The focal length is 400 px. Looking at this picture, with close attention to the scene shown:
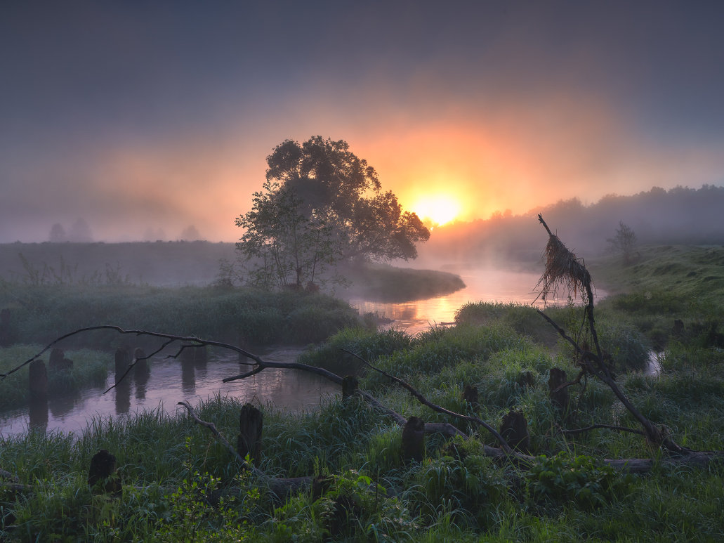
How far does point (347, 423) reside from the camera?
6734 millimetres

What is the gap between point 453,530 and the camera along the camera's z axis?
3916mm

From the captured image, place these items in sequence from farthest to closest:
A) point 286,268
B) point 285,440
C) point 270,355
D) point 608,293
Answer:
point 608,293, point 286,268, point 270,355, point 285,440

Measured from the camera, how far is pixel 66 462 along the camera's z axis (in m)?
5.93

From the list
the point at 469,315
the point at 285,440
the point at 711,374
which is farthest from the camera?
the point at 469,315

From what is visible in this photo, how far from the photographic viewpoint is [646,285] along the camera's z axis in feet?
94.1

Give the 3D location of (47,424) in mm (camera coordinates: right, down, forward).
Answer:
(-7090, 3454, 9216)

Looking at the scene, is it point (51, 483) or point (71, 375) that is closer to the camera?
point (51, 483)

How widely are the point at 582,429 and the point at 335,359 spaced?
9247mm

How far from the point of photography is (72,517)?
405 cm

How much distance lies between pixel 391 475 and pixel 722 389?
741cm

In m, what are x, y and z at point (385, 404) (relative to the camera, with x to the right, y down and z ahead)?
(0.47, 2.68, 8.04)

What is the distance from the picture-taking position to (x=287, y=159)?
33.8m

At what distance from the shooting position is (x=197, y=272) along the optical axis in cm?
5498

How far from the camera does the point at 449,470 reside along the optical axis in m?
4.65

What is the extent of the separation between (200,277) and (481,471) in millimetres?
52916

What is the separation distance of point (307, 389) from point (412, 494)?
7.32 meters

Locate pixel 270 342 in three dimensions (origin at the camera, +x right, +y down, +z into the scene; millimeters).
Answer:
(-4004, 3096, 17610)

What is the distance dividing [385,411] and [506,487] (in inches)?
105

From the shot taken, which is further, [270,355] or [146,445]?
[270,355]

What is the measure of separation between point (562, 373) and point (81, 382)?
12411 millimetres

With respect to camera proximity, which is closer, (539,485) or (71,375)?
(539,485)

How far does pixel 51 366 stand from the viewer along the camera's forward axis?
11.6m
